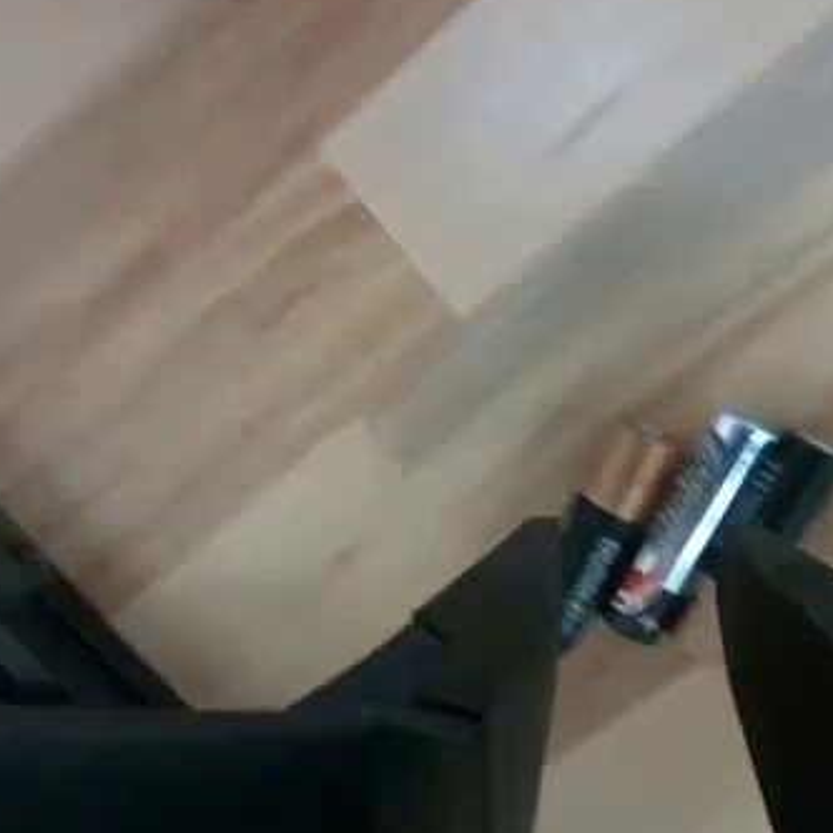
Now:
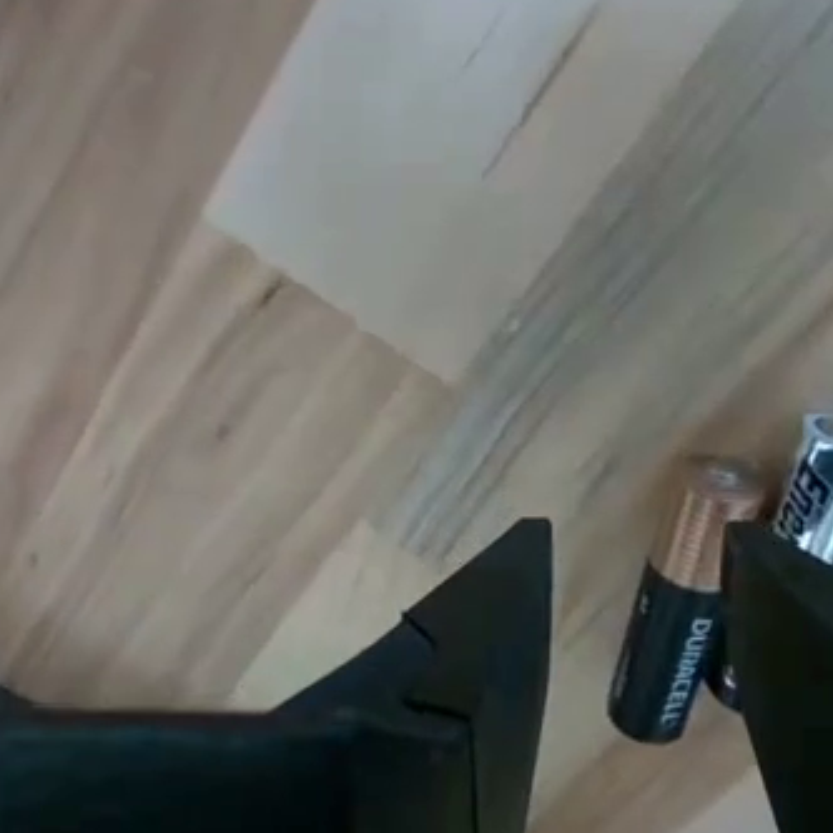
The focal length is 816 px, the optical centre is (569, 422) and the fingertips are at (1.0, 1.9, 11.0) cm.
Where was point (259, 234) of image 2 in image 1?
[356, 172]
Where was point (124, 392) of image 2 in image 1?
[203, 265]
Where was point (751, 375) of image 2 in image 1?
[685, 364]
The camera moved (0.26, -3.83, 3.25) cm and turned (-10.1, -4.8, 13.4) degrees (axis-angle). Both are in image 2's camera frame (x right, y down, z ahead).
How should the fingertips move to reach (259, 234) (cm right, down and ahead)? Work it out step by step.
Same point in image 1: (356, 172)
Lens distortion: small
With the camera's turn undone = (356, 172) rotated by (10.1, 4.8, -13.4) degrees = (344, 66)
Disparity in y = 66 − 234 = -168 px
Pixels from centre = 66 − 422 = -356 px
Depth = (focal length × move down − pixels from centre × move ahead) ÷ disparity = (816 × (-3.83) − (-356) × 3.25) ÷ (-168) = (-3125.28 − (-1157)) ÷ (-168) = -1968.28 ÷ (-168) = 11.7 cm
Right of the camera = (x − centre x) × depth ÷ focal length = (259 − 569) × 11.7 ÷ 816 = -4.4 cm
Down from the camera = (y − centre y) × depth ÷ focal length = (234 − 422) × 11.7 ÷ 816 = -2.7 cm
Offset = (right, down, depth) − fingertips = (-4.4, -2.7, 11.7) − (1.0, 1.9, 11.0) = (-5.4, -4.6, 0.7) cm
Is that point where the fingertips would close? no
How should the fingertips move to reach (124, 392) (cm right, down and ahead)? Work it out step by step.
Same point in image 1: (203, 265)
Lens distortion: small
With the camera's turn undone = (203, 265) rotated by (10.1, 4.8, -13.4) degrees = (226, 203)
Disparity in y = 203 − 392 = -189 px
Pixels from centre = 203 − 422 = -219 px
Depth = (focal length × move down − pixels from centre × move ahead) ÷ disparity = (816 × (-3.83) − (-219) × 3.25) ÷ (-189) = (-3125.28 − (-711.75)) ÷ (-189) = -2413.53 ÷ (-189) = 12.8 cm
Right of the camera = (x − centre x) × depth ÷ focal length = (124 − 569) × 12.8 ÷ 816 = -7.0 cm
Down from the camera = (y − centre y) × depth ÷ focal length = (392 − 422) × 12.8 ÷ 816 = -0.5 cm
Offset = (right, down, depth) − fingertips = (-7.0, -0.5, 12.8) − (1.0, 1.9, 11.0) = (-8.0, -2.4, 1.8) cm
Is that point where the fingertips would close? no
